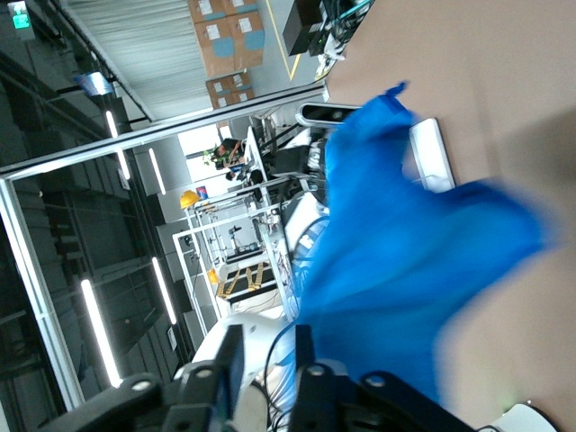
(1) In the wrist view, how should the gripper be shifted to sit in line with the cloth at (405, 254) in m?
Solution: Right by 0.071 meters / up by 0.038 meters.
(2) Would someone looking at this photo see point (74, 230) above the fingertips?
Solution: Yes.
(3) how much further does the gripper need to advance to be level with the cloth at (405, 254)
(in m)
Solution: 0.022 meters.
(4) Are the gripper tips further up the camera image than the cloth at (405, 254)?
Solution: No.
